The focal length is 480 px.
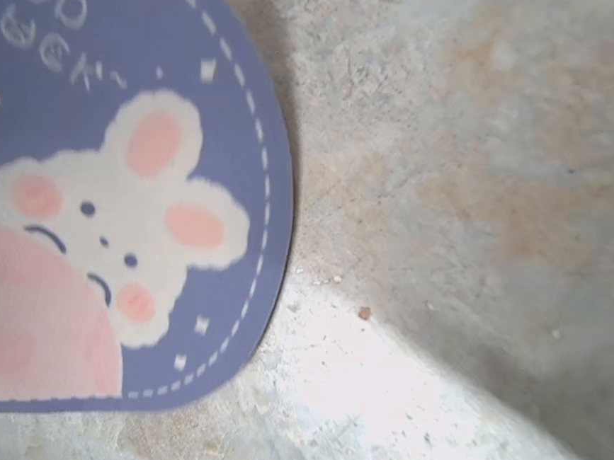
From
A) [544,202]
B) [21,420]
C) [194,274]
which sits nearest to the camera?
[544,202]

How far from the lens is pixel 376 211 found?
5.44 inches

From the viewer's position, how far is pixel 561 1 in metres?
0.112

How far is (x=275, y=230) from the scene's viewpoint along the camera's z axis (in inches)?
6.14

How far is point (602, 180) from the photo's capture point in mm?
111

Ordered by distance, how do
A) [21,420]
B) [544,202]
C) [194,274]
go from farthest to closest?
1. [21,420]
2. [194,274]
3. [544,202]

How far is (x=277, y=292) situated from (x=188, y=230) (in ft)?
0.129

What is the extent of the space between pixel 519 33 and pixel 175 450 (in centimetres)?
18.0

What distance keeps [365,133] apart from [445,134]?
0.022 meters

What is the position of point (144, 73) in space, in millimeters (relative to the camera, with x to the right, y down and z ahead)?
(-52, -46, 146)

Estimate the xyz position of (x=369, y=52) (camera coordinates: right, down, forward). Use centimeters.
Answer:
(1.6, -4.6, 13.5)

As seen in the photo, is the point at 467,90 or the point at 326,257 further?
the point at 326,257

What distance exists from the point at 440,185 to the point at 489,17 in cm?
3.9

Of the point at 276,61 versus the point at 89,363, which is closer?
the point at 276,61

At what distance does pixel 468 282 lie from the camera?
127 mm

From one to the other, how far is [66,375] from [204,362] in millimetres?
66

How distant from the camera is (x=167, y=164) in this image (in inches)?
6.36

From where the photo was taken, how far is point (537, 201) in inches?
4.63

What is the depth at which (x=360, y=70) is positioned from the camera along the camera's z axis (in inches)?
5.38

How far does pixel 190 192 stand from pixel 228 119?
0.094 feet

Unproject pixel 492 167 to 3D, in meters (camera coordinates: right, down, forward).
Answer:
(0.045, -0.014, 0.122)

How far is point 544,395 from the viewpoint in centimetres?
12.0

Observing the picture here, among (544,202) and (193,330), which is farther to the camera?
(193,330)
